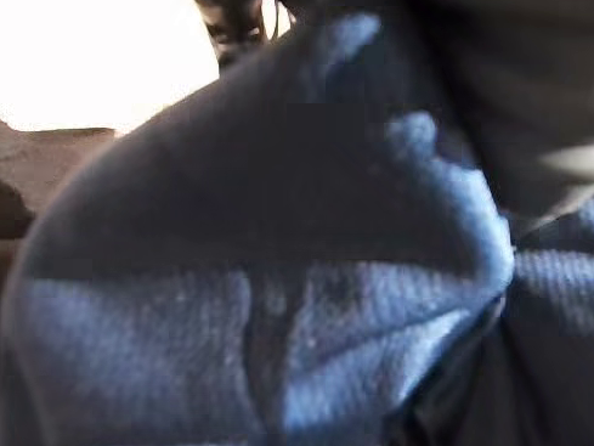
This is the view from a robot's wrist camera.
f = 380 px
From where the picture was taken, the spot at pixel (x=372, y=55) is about 58 mm away.
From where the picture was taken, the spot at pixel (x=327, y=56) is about 59 mm away.
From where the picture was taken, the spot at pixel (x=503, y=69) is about 52 mm away.
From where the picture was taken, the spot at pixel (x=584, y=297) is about 59 mm away.
